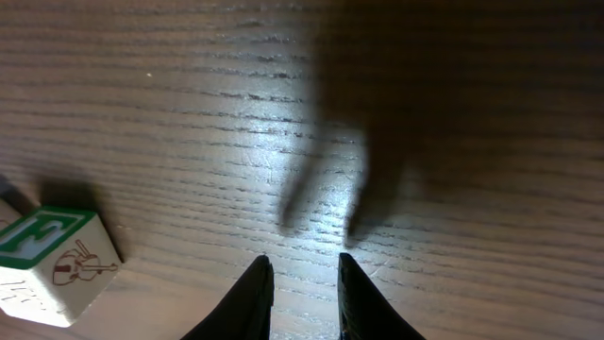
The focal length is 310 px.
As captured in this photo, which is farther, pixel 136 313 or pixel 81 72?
pixel 136 313

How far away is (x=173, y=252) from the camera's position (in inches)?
4.81

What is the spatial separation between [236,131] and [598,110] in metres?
0.085

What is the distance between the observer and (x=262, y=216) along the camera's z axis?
102 mm

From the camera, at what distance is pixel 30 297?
0.108m

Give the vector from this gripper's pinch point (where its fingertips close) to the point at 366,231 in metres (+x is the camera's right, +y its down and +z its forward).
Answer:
(0.021, -0.015, 0.001)

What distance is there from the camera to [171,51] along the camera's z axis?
3.12 inches

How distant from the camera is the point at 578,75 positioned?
0.206 ft

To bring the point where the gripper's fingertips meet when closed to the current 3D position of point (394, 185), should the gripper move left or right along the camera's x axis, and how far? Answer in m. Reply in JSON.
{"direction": "right", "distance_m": 0.027}

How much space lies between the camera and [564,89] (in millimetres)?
64

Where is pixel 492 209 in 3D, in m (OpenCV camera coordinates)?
(0.052, 0.011, 0.082)

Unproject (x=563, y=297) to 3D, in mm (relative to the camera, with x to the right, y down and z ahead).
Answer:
(80, 39, 92)

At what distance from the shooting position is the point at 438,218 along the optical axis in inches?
3.44

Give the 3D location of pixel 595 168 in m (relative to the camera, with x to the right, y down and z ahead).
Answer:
(0.070, 0.000, 0.071)

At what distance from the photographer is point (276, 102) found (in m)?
0.080

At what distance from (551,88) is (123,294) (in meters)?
0.180

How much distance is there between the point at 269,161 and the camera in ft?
0.296

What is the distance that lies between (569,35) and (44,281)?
16.0 centimetres

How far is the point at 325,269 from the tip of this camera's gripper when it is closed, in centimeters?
1.6

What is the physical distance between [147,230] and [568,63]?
0.444 ft

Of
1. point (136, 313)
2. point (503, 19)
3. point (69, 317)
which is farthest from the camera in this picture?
point (136, 313)

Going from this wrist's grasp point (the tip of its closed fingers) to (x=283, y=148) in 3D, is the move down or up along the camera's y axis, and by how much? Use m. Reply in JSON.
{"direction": "up", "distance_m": 0.040}

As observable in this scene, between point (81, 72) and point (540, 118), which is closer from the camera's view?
point (540, 118)

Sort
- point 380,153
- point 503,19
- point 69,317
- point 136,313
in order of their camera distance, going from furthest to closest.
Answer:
point 136,313 > point 69,317 > point 380,153 > point 503,19

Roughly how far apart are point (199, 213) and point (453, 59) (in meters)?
0.089

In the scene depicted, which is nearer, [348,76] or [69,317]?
[348,76]

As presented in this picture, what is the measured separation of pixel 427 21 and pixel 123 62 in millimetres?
78
